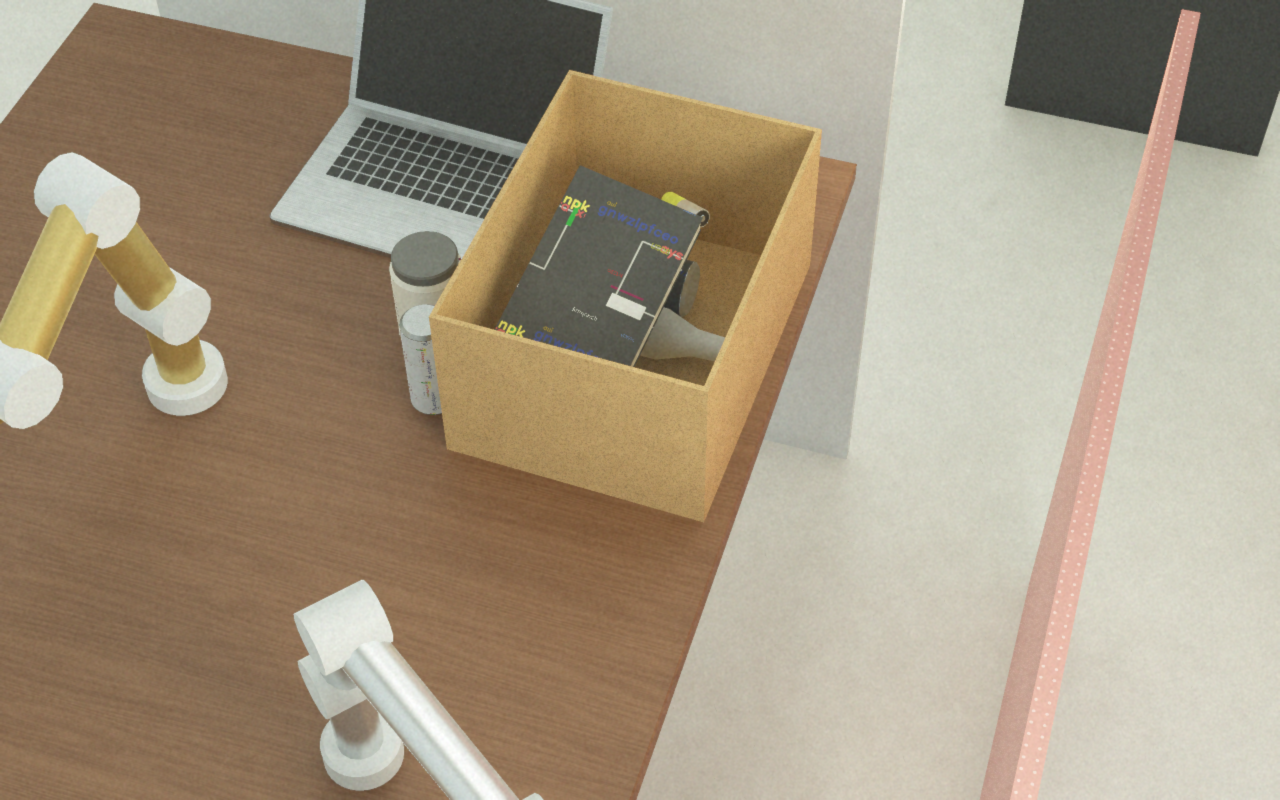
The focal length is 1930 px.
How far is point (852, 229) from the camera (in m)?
2.727
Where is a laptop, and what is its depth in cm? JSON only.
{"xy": [438, 115], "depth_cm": 243.8}
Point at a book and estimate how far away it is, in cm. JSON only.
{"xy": [602, 270], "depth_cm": 208.7}
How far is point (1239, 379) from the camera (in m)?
3.227
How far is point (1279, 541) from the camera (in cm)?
301.8
